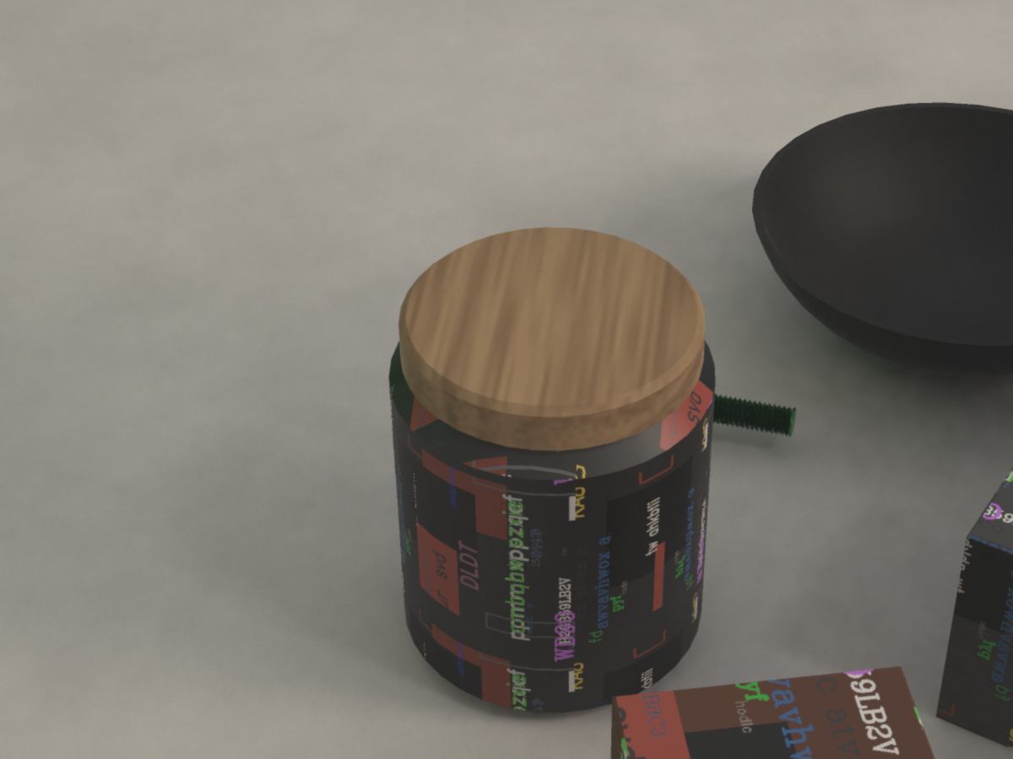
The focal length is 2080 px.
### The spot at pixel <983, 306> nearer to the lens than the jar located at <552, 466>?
No.

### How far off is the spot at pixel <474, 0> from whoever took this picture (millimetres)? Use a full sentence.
The spot at pixel <474, 0> lies at roughly 906 millimeters from the camera.

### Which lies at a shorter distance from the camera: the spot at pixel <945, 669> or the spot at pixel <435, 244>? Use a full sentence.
Between the spot at pixel <945, 669> and the spot at pixel <435, 244>, the one that comes first in depth is the spot at pixel <945, 669>.

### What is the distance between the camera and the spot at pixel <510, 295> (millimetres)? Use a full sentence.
The camera depth at the spot at pixel <510, 295> is 553 millimeters.

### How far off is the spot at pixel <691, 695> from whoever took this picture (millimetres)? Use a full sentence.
The camera sees the spot at pixel <691, 695> at a depth of 505 millimeters.

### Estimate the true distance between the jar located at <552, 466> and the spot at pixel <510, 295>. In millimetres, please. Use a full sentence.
The straight-line distance between the jar located at <552, 466> and the spot at pixel <510, 295> is 53 millimeters.

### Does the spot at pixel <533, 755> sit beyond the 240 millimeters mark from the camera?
Yes.

